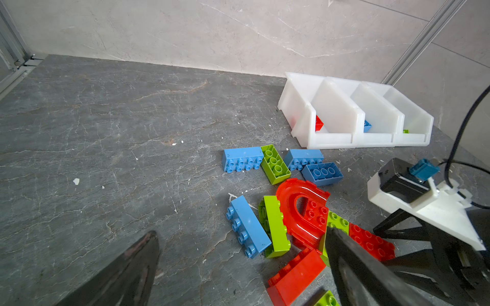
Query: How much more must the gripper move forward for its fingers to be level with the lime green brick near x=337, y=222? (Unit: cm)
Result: It's 11.2 cm.
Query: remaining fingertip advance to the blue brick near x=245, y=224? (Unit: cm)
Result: 8.1 cm in the pointing direction.
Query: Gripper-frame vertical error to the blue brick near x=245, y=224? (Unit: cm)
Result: For the arm to point straight at the blue brick near x=245, y=224, its up/down shift in the gripper's frame is 8.3 cm down.
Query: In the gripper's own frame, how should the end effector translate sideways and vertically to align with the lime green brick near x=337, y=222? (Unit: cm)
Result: To center the lime green brick near x=337, y=222 on the tool axis, the gripper moves 13.6 cm right and 11.8 cm down.
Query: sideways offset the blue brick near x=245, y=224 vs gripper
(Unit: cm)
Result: Roughly 0.3 cm right for the blue brick near x=245, y=224.
